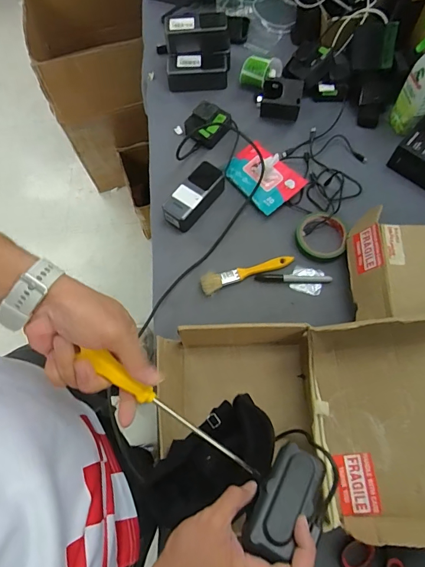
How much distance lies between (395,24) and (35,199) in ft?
4.885

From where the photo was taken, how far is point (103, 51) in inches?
42.97

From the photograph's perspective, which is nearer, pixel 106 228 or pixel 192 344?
pixel 192 344

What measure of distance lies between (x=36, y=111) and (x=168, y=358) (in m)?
1.627

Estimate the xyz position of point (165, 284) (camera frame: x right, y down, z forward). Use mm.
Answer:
(-83, 3, 651)

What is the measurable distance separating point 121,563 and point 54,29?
1.644 metres

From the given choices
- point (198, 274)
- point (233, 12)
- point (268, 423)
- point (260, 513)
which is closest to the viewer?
point (260, 513)

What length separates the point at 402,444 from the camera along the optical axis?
48.6 cm

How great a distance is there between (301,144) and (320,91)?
0.132 meters

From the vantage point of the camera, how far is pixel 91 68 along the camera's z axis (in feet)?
3.692

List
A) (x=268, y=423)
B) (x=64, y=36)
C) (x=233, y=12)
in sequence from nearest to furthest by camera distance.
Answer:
1. (x=268, y=423)
2. (x=233, y=12)
3. (x=64, y=36)

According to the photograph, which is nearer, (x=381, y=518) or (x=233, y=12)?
(x=381, y=518)

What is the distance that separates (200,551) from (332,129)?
74.7 cm

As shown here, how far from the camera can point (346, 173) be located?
2.425 ft

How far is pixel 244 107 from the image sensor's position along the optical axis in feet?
2.663

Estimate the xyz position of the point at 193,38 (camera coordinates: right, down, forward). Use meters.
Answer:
(-0.039, -0.513, 0.774)

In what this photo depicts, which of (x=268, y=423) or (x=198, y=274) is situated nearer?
(x=268, y=423)

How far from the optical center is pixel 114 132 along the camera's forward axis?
132.1 centimetres

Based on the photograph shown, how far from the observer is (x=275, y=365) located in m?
0.603

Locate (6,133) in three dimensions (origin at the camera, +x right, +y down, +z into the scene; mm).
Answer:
(-980, -711, 1758)

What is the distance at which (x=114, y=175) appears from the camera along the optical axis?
1.506 m

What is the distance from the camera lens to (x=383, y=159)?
74.2cm

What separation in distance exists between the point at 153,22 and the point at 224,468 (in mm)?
1011
